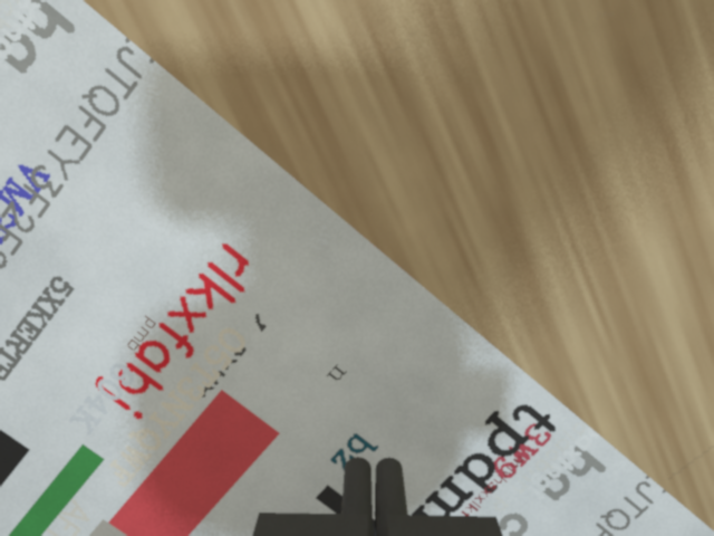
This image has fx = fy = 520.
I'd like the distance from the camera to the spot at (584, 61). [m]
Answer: 0.135 meters
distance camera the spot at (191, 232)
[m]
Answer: 0.144 meters
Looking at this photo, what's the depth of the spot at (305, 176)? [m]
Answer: 0.141 meters
